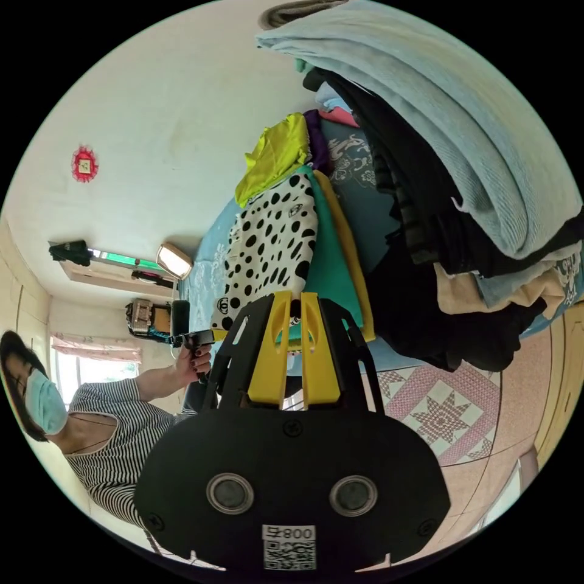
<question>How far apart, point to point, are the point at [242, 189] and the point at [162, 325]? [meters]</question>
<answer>Close to 3.21 m.</answer>
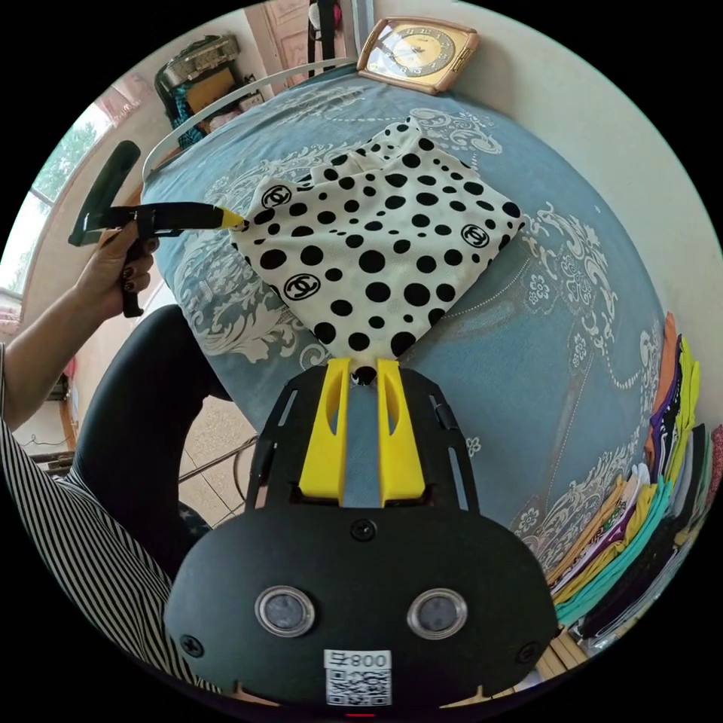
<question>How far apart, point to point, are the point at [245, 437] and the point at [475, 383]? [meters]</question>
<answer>Close to 0.98 m.</answer>
